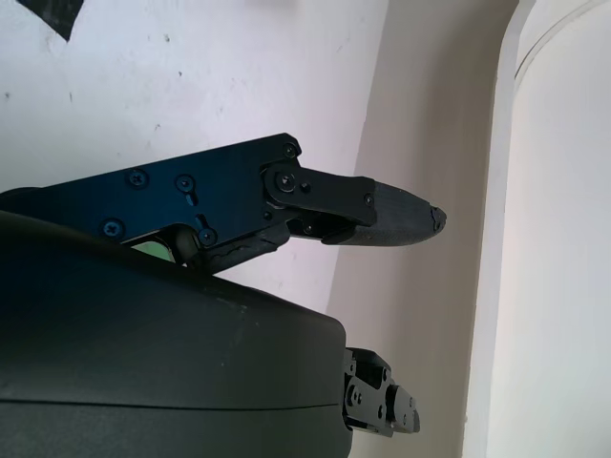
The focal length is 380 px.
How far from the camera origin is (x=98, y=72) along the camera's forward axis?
222 mm

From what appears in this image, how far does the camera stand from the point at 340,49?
61.5 cm

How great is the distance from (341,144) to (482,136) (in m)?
0.276

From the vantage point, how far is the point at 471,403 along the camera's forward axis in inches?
20.49

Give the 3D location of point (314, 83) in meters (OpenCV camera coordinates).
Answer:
(0.001, -0.208, 0.531)

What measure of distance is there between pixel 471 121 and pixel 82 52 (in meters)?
0.688

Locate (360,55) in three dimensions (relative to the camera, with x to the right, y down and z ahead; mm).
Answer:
(90, -337, 723)

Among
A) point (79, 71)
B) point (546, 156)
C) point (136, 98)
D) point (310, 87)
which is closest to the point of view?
point (79, 71)

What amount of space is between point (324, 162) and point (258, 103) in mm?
222

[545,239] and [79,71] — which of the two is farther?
[545,239]

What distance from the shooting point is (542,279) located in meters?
0.662

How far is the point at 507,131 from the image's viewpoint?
0.641 meters

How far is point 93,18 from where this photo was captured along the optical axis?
21.5 centimetres

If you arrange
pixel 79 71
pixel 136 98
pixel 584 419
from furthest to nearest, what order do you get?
pixel 584 419 → pixel 136 98 → pixel 79 71

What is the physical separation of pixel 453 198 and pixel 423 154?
114mm

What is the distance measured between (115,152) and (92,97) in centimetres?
3.5

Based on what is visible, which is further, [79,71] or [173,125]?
[173,125]

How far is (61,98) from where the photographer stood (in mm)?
204

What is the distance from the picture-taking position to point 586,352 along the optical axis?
61.9 centimetres

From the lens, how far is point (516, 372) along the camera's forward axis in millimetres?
632

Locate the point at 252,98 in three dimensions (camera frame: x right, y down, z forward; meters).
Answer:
(-0.063, -0.135, 0.384)

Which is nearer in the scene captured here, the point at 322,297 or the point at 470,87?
the point at 322,297

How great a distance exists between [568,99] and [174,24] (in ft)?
2.529
